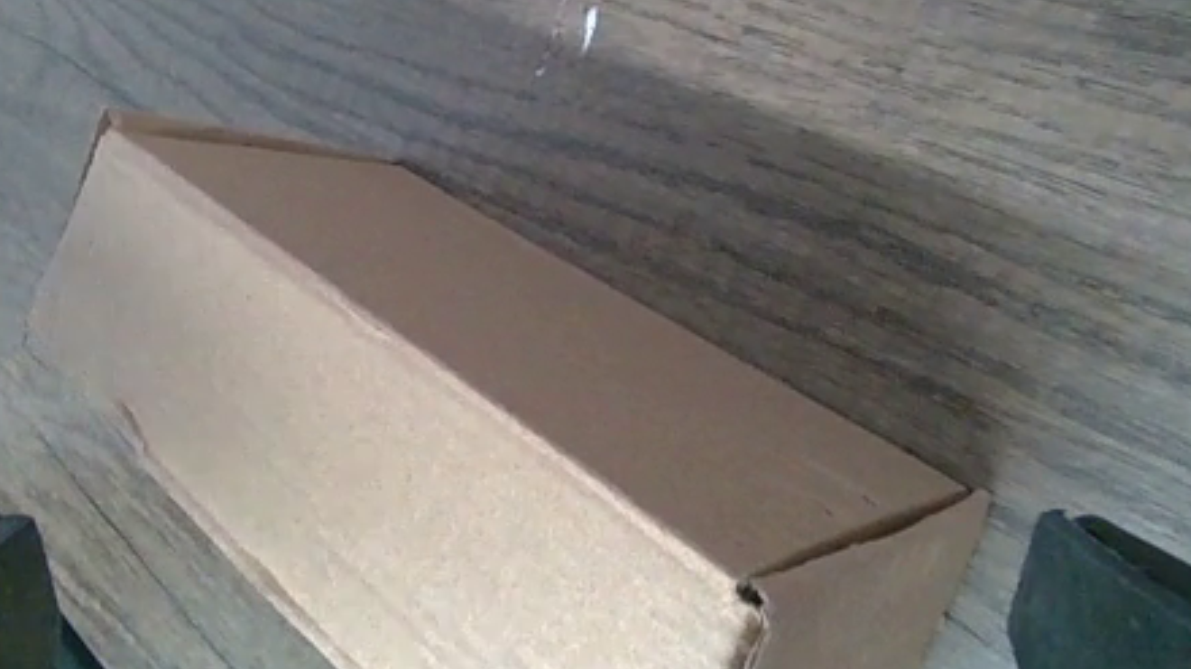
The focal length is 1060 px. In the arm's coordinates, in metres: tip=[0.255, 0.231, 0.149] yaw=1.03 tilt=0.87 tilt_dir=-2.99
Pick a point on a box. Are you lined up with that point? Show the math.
Box: at (621, 578)
Spot straight below the gripper: (856, 510)
Offset right in the image ≈ -0.019 m
Offset up in the image ≈ -0.008 m
Image right, in the arm's axes = (cos(yaw), sin(yaw)) = (cos(1.03), sin(1.03)) = (0.515, 0.857)
Image up, in the arm's axes = (-sin(yaw), cos(yaw)) = (-0.857, 0.515)
Move = offset right * image right + offset up * image up = -0.019 * (0.515, 0.857) + (-0.008) * (-0.857, 0.515) = (-0.003, -0.020) m
Target = tip + move = (0.255, 0.231) + (-0.003, -0.020) = (0.252, 0.211) m
Length of the move = sqrt((-0.003)^2 + (-0.020)^2) = 0.02022 m
Lined up (within 0.02 m)? 0.02022 >= 0.02, so no
